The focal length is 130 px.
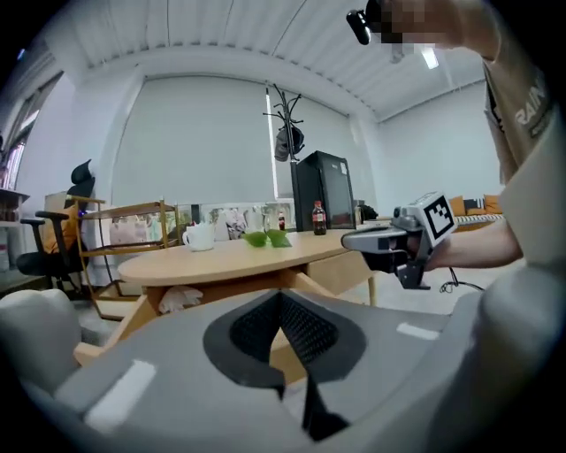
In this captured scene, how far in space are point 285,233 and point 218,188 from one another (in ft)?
3.636

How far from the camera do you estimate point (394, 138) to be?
7.101ft

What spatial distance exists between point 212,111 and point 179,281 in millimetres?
1811

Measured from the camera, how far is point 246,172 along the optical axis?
1.345 meters

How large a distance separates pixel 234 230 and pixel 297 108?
79.49 inches

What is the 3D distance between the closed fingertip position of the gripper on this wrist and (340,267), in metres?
0.284

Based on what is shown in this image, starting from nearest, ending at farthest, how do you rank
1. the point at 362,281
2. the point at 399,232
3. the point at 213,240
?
the point at 399,232 < the point at 362,281 < the point at 213,240

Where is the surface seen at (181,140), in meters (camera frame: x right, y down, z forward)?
(-1.020, -0.862, 1.054)

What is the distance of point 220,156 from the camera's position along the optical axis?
123.1 centimetres

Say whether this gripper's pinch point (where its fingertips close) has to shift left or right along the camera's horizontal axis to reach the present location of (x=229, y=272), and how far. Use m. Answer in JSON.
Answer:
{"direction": "left", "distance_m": 0.105}

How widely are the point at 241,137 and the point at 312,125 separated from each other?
116.3cm

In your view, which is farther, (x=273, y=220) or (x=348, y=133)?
(x=348, y=133)

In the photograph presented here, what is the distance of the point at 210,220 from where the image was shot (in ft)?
3.949

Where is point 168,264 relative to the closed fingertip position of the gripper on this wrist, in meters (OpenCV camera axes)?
(-0.285, 0.048, 0.155)

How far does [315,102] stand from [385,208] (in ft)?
7.690

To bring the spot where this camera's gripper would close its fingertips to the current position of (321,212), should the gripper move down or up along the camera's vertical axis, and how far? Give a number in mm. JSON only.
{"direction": "up", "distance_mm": 107}

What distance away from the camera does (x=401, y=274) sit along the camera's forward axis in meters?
0.165

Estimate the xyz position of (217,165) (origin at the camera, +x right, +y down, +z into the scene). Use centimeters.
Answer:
(-63.8, -58.9, 122.2)

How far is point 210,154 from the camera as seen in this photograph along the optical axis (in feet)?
3.902

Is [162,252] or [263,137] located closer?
[162,252]

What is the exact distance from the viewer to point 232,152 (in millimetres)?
1281

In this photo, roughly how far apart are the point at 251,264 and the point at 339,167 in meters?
1.138

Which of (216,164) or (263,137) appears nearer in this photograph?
(216,164)

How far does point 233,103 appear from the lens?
1.276 m

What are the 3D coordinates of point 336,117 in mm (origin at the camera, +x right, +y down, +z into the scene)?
(1061, -2046, 2054)

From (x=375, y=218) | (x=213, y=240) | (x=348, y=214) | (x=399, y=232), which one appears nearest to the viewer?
(x=399, y=232)

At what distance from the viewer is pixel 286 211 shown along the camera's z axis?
1.549m
